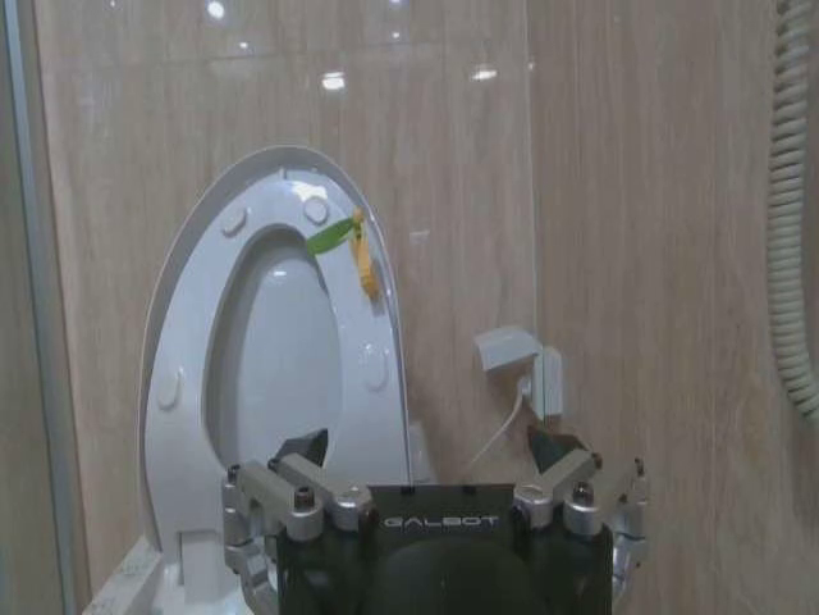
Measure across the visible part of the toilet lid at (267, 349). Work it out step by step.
Physical size: about 37.2 cm
Endpoints: (142, 357), (400, 341)
Size in pixels = sqrt((400 - 142)^2 + (357 - 341)^2) = 258 px
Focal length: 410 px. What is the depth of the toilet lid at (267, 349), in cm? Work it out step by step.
Depth = focal length * physical size / size in pixels = 410 * 37.2 / 258 = 59.1 cm
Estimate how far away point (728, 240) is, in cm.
37.8
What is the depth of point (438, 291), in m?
0.949
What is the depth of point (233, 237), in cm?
63.2
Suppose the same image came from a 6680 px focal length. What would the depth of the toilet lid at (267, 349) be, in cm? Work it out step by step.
Depth = focal length * physical size / size in pixels = 6680 * 37.2 / 258 = 963.2 cm
